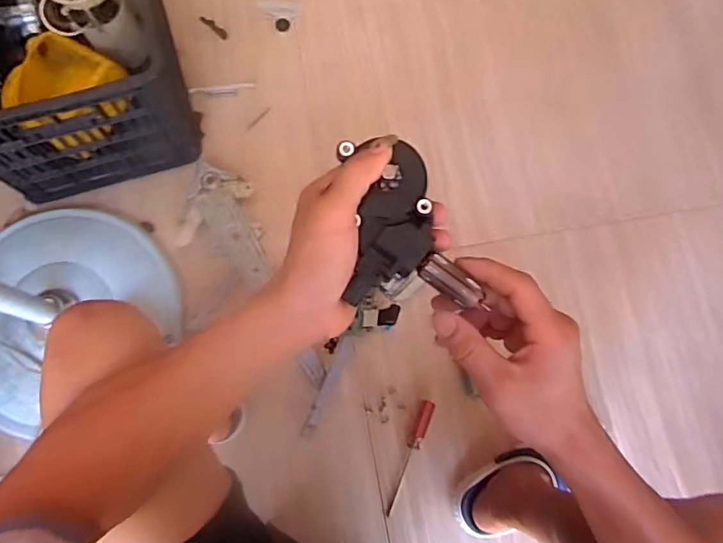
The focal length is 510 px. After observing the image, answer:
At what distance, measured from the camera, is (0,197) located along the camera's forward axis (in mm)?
855

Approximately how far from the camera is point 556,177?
3.120ft

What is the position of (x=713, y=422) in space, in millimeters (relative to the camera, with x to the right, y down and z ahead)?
(562, 243, 867)

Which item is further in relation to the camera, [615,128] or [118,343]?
[615,128]

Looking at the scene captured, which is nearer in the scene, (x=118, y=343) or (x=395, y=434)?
(x=118, y=343)

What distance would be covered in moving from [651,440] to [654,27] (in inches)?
29.95

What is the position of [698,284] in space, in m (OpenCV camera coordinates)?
(0.577, 0.022, 0.926)

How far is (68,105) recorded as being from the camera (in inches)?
25.92

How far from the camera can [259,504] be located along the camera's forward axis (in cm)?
76.6

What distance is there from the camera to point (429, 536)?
2.666ft

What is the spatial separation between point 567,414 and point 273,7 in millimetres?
923

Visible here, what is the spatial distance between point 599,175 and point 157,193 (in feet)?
2.609

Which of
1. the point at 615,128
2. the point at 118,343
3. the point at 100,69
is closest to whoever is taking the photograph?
the point at 118,343

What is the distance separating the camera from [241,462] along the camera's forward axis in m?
0.771

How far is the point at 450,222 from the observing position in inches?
36.00

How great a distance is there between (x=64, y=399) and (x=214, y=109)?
2.244 ft

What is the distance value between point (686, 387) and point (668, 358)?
0.052m

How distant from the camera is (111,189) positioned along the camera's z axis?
896mm

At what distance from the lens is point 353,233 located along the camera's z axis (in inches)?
13.12

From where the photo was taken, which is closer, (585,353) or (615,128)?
(585,353)

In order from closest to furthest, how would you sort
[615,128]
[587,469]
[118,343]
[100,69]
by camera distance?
[587,469] < [118,343] < [100,69] < [615,128]

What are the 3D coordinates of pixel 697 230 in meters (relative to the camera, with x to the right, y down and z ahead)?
(0.592, -0.072, 0.951)

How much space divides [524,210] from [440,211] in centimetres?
61.9
